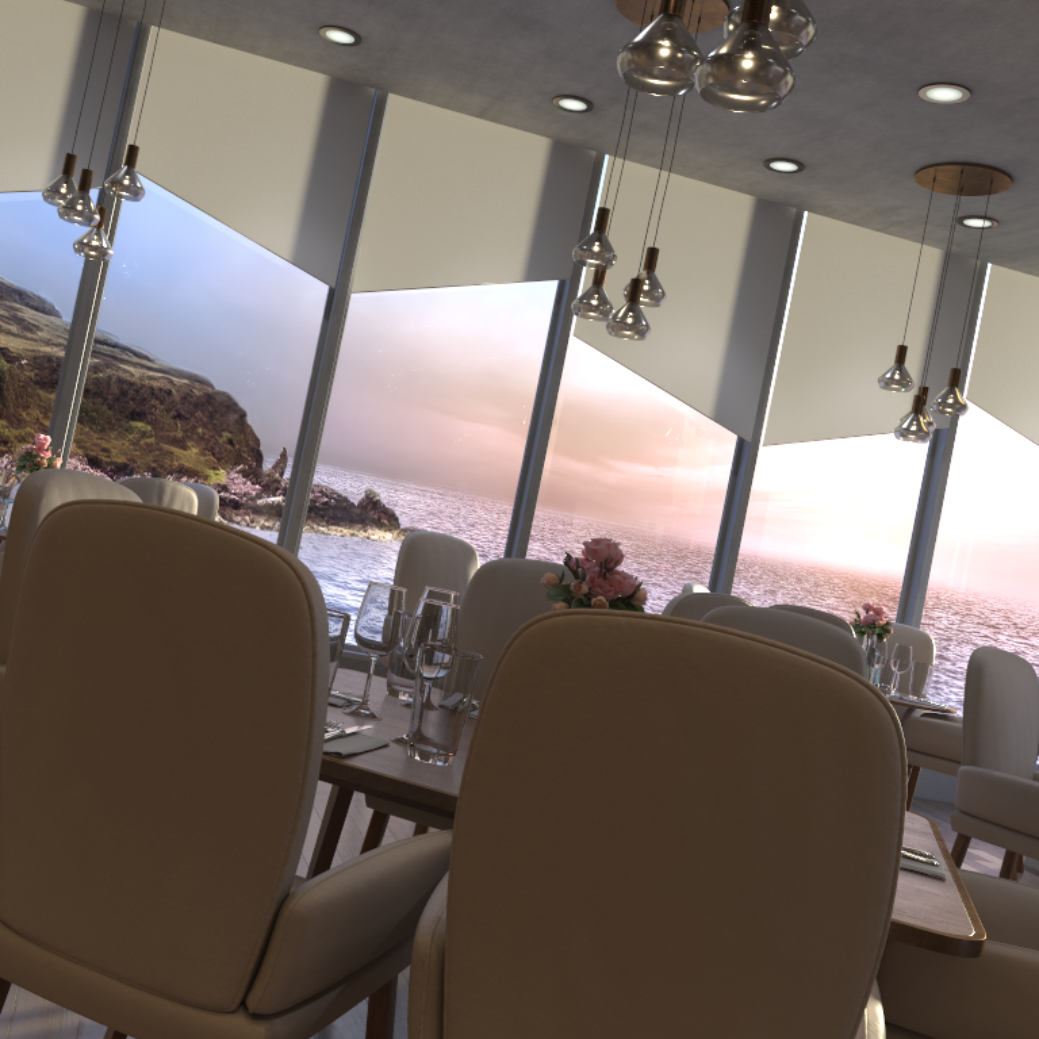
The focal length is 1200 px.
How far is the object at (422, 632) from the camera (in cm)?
203.6
